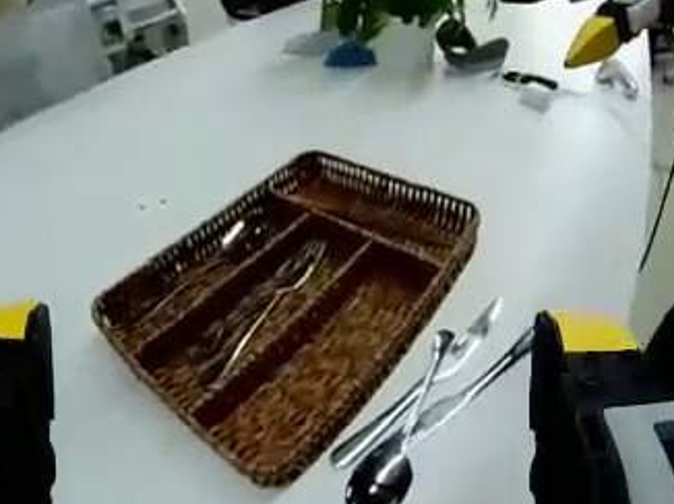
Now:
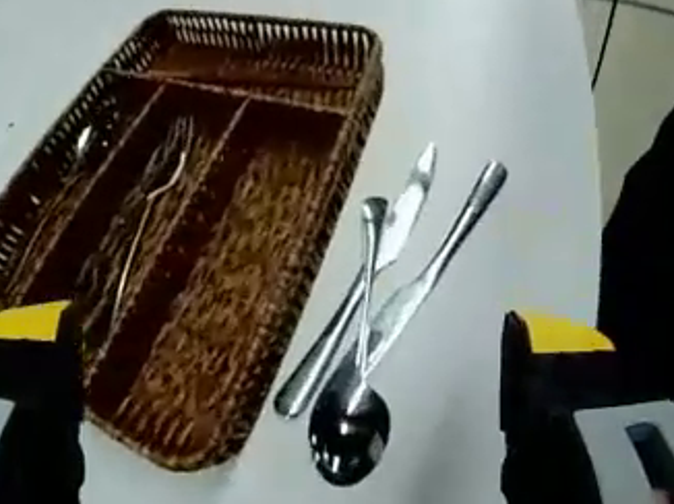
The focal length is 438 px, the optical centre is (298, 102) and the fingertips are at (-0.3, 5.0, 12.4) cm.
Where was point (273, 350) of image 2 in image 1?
[344, 415]
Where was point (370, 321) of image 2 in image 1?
[418, 414]
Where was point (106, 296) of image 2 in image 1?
[224, 351]
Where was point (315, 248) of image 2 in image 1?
[394, 355]
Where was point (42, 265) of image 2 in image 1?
[181, 318]
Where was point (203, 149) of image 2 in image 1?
[327, 268]
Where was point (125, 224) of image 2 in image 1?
[252, 305]
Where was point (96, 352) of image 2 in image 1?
[208, 386]
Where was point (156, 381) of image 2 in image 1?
[245, 419]
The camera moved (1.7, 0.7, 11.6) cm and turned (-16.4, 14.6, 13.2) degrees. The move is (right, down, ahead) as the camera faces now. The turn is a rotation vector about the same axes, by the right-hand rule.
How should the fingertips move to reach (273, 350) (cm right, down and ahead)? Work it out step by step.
Same point in image 1: (344, 415)
Lens distortion: too large to triangulate
Estimated depth ~ 22.4 cm
Right of the camera ~ -1.4 cm
Down from the camera ~ 14.3 cm
Offset = (right, down, depth) - fingertips = (-1.4, 14.3, 22.4) - (-0.3, 5.0, 12.4) = (-1.1, 9.3, 10.0) cm
Between the fingers? no
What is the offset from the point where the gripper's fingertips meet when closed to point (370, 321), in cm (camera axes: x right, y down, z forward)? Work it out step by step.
Same point in image 1: (418, 414)
Lens distortion: too large to triangulate
Estimated depth ~ 24.9 cm
Right of the camera ~ 4.6 cm
Down from the camera ~ 13.8 cm
Offset = (right, down, depth) - fingertips = (4.6, 13.8, 24.9) - (-0.3, 5.0, 12.4) = (4.9, 8.8, 12.5) cm
Between the fingers? no
